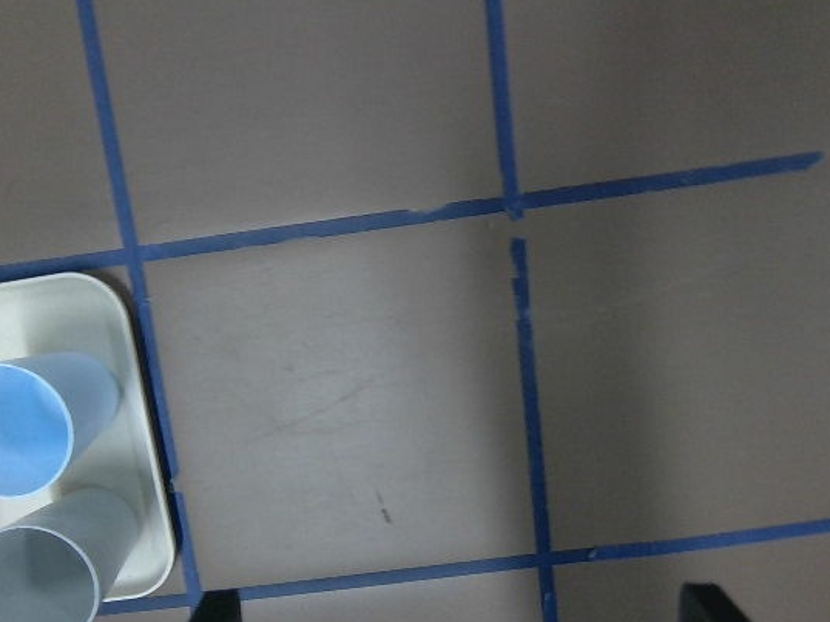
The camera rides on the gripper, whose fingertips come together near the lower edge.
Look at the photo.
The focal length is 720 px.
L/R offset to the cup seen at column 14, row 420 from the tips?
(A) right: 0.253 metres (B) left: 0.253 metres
B
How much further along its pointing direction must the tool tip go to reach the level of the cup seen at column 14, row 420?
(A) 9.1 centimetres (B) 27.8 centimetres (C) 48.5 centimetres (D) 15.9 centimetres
B
